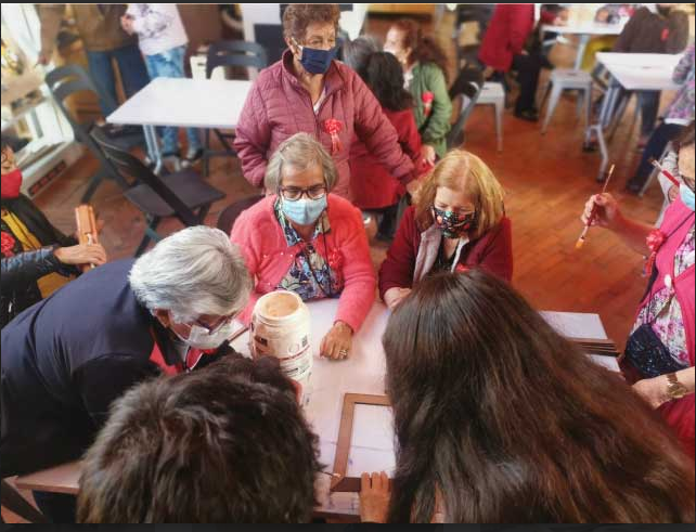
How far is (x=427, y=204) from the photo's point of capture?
4.25ft

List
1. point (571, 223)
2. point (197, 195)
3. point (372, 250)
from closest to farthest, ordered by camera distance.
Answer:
point (571, 223), point (372, 250), point (197, 195)

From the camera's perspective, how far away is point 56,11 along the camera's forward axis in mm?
1272

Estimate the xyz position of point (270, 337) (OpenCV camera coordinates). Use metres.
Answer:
(-0.16, 0.15, 1.00)

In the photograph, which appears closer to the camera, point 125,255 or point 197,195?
point 125,255

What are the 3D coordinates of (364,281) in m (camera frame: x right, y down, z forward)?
(0.05, 0.05, 1.49)

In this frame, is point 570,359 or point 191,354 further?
point 191,354

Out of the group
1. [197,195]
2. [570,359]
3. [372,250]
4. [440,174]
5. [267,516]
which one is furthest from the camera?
[197,195]

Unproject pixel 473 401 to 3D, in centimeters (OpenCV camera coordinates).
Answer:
(20, 22, 79)

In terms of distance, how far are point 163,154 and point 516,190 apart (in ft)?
8.22

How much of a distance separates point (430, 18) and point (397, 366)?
6284 mm

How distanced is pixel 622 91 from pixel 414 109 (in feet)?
3.14

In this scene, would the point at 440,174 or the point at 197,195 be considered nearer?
the point at 440,174

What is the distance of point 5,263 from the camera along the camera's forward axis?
2.94 ft

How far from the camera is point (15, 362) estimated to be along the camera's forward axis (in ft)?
3.10

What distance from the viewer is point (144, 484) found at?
60 cm

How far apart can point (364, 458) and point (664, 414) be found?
21.9 inches

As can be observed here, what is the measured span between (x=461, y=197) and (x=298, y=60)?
612mm

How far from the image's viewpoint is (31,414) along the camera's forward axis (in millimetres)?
977

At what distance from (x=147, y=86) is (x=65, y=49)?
141cm

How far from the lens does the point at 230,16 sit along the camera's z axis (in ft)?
15.8

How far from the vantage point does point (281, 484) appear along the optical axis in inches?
25.6

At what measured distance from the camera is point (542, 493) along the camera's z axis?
0.72m
